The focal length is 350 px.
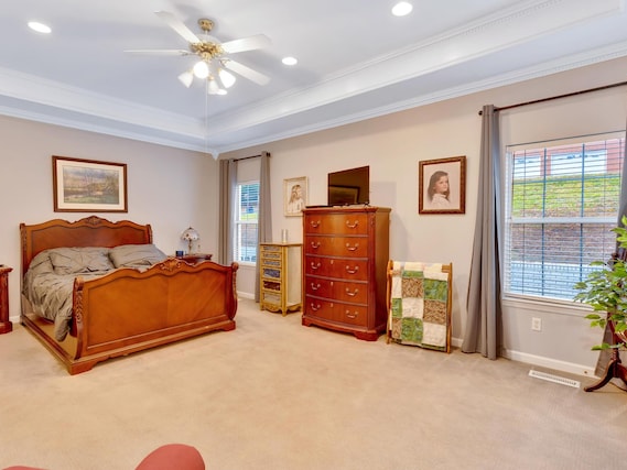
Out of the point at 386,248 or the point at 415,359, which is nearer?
the point at 415,359

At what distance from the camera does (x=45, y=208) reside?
4.55 metres

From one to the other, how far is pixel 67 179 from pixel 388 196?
14.0 ft

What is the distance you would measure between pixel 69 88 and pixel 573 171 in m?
5.46

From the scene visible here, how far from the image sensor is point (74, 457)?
1.90 meters

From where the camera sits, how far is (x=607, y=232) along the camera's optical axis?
298 centimetres

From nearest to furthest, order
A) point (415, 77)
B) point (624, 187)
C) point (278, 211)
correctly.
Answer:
point (624, 187) → point (415, 77) → point (278, 211)

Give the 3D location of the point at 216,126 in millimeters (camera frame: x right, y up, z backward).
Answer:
(-1511, 1696, -5436)

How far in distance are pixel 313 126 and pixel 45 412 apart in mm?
4140

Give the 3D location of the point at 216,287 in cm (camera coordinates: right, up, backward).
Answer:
(-112, -61, -402)

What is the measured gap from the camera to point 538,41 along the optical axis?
2.74 meters

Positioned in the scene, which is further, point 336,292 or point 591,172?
point 336,292

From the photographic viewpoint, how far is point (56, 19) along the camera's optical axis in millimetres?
2819

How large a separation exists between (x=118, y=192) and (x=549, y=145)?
5394 mm

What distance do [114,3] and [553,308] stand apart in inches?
174

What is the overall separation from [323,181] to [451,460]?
362cm

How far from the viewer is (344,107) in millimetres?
4178

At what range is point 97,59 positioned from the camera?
350cm

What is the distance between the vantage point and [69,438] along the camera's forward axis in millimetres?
2061

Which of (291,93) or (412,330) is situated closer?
(412,330)

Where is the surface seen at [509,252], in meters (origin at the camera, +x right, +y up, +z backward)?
(1.92, -0.17, -3.47)

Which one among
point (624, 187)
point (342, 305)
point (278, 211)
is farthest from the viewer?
point (278, 211)

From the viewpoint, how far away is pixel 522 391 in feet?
8.92
